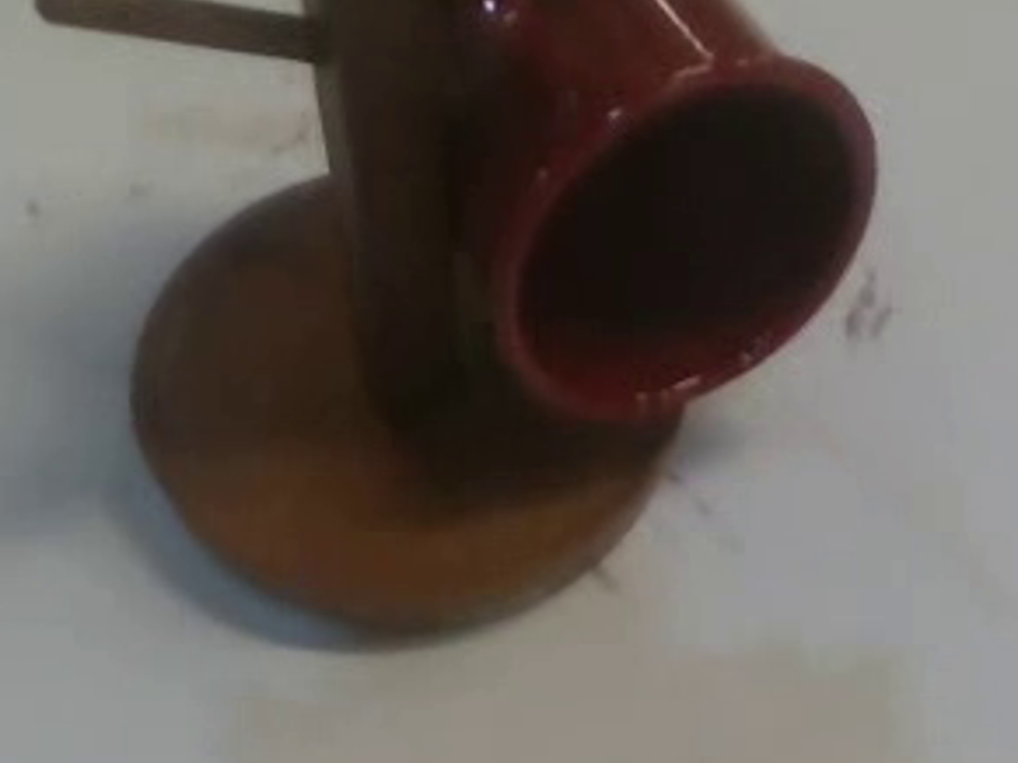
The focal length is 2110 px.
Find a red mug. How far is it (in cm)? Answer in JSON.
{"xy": [666, 176], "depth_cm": 53.9}
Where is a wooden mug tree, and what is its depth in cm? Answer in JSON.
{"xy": [330, 421], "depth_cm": 54.9}
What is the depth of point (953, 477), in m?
0.557
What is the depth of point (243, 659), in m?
0.536
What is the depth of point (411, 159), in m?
0.472
